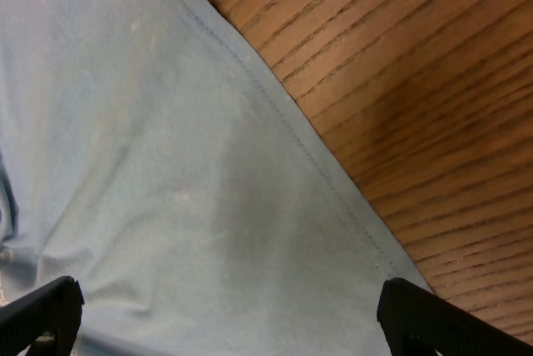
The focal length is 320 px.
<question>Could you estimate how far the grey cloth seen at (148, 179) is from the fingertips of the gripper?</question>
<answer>About 0.116 meters.</answer>
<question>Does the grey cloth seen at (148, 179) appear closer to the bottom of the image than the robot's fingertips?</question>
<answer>No.</answer>
